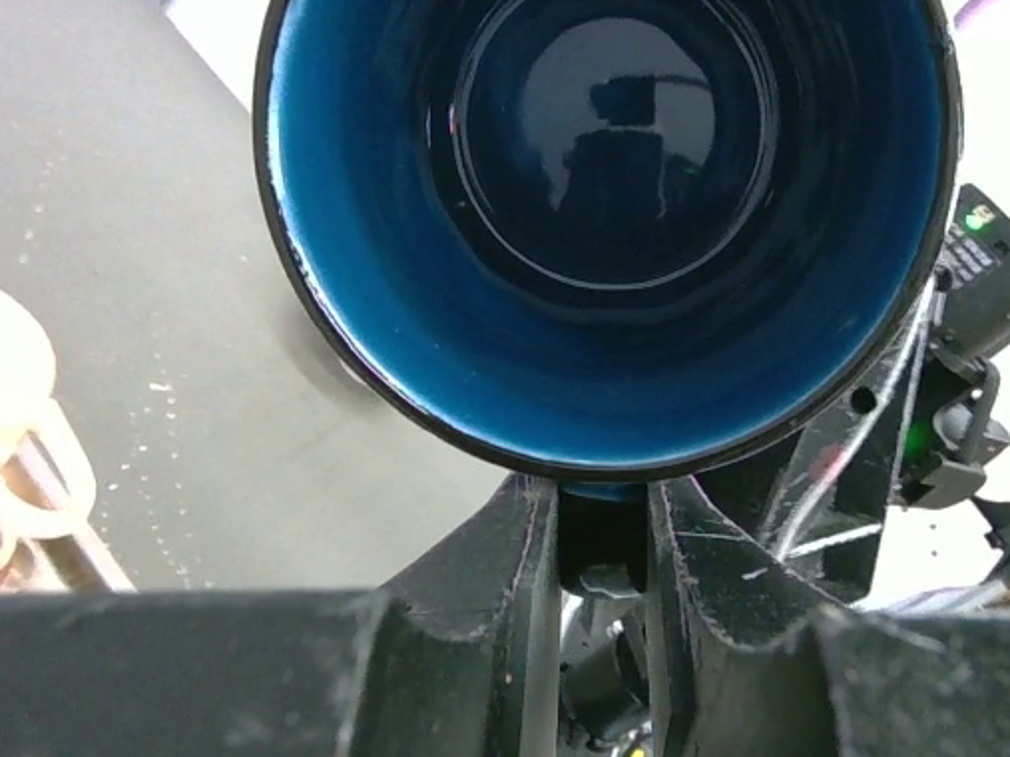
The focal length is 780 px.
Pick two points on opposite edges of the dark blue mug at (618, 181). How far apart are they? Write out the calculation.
Physical size ≈ 9.4 cm
Edge pixels: (259, 181), (953, 181)
Size in pixels = 953 - 259 = 694 px
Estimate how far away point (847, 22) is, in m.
0.113
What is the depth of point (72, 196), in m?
0.516
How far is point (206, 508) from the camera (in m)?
0.445
